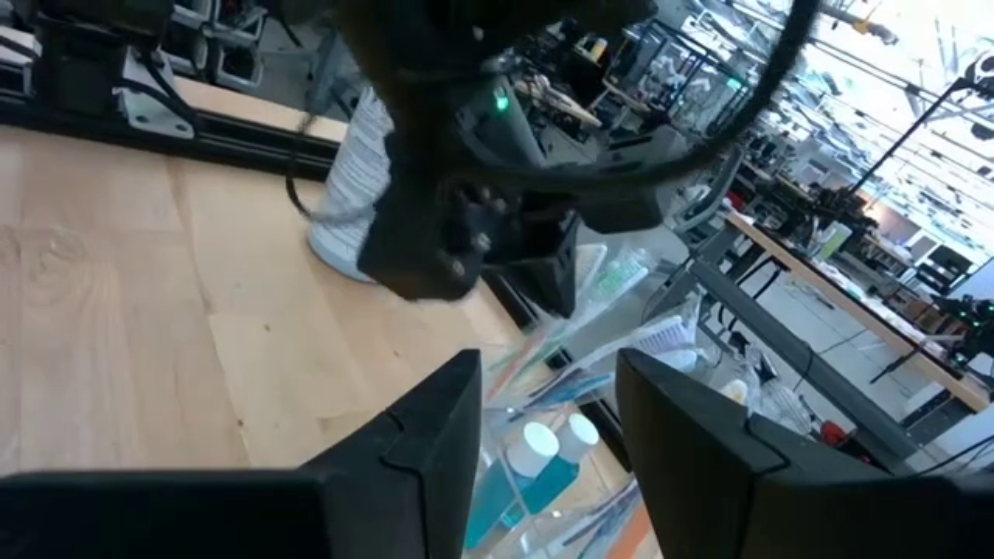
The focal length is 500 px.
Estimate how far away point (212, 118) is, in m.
0.504
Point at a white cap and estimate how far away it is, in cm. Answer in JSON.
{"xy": [533, 451], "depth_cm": 26.7}
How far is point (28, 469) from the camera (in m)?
0.227
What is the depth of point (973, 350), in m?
2.131
